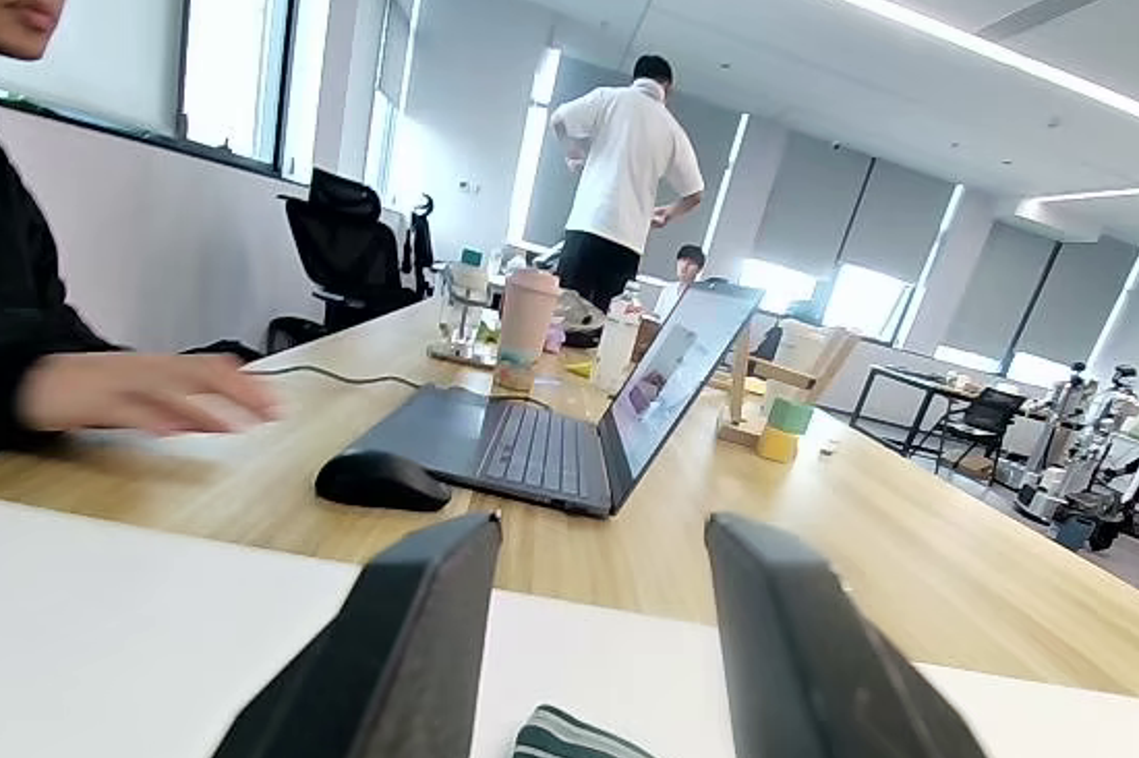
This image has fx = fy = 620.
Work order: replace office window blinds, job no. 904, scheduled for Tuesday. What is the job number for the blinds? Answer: Job no. 904
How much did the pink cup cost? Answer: The photo can't show what the cup cost.
Please report the distance between the lens and the mouse at pixel [384, 477]. In cm, please. No need to be exact. Answer in a sentence. Answer: The z-distance from the camera to the mouse at pixel [384, 477] is 44 cm.
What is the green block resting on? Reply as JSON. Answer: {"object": "green block", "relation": "on", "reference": "yellow block"}
how long the mouse at pixel [384, 477] is (cm)? No need to be exact. Answer in a sentence. Answer: The maximum extent of the mouse at pixel [384, 477] is roughly 9 cm.
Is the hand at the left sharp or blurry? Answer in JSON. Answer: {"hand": "blurry"}
how far away is the mouse at pixel [384, 477] from the laptop at pixel [568, 425]
In cm, please. No need to be exact. Answer in a sentence. Answer: The vector from the laptop at pixel [568, 425] to the mouse at pixel [384, 477] has a length of 34 cm.
Would the mouse at pixel [384, 477] make it through a 9.7 cm-wide passage? Answer: yes
